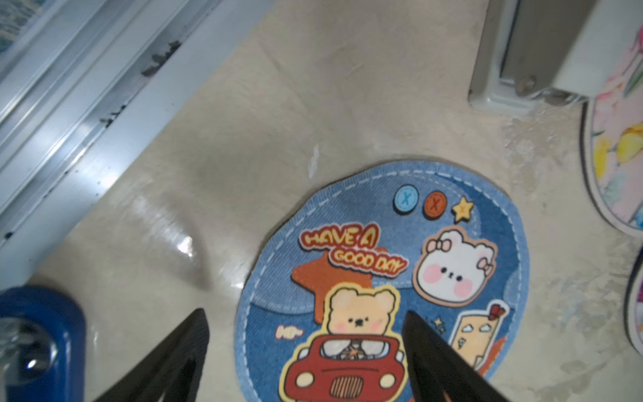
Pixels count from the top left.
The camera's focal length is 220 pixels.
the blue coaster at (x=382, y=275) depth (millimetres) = 121
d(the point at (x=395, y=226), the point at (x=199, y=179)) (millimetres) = 96
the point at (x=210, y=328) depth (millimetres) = 112
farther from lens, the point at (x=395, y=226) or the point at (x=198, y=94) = point at (x=395, y=226)
